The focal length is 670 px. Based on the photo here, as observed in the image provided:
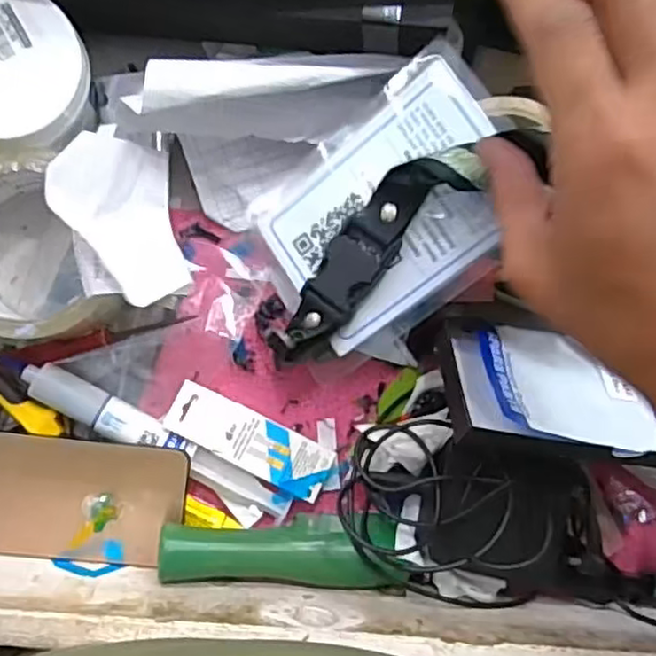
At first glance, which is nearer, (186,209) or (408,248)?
(408,248)

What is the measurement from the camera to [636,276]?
21.2 cm

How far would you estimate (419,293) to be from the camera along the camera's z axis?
1.142 ft

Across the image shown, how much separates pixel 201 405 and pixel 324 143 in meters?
0.159

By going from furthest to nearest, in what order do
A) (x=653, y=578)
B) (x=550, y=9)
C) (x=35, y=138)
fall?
(x=653, y=578), (x=35, y=138), (x=550, y=9)

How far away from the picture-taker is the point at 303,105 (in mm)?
367

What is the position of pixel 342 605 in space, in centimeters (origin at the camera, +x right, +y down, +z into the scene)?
(0.8, 14.6, 35.3)

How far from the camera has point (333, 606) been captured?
350 mm

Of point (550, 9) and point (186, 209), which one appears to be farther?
point (186, 209)

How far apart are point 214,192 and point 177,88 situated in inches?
2.87

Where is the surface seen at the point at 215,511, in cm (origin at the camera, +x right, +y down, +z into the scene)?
(-6.3, 10.3, 37.8)

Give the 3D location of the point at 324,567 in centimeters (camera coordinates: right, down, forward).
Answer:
(-0.2, 12.9, 36.1)

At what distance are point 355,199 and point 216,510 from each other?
0.190 metres

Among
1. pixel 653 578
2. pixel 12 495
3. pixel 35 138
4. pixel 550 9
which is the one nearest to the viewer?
pixel 550 9

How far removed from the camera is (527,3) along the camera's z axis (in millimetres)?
229

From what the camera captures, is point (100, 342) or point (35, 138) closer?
point (35, 138)

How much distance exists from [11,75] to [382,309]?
0.217 m

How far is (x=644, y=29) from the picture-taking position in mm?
208

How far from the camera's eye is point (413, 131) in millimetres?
349

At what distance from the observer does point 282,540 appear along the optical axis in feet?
1.199

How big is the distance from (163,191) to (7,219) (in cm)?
9.6

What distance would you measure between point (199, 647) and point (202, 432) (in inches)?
4.55

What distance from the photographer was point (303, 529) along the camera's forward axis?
370 mm
